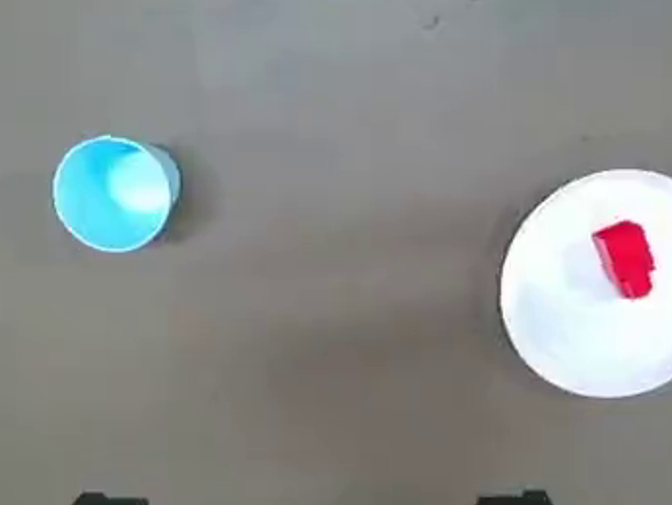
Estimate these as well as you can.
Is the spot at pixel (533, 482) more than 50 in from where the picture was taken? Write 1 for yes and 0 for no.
0

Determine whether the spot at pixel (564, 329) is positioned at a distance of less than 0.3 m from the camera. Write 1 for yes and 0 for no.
0

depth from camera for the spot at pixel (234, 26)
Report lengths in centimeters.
56.1 cm

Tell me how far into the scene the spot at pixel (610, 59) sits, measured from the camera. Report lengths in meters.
0.561 m

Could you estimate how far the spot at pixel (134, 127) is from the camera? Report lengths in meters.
0.577 m

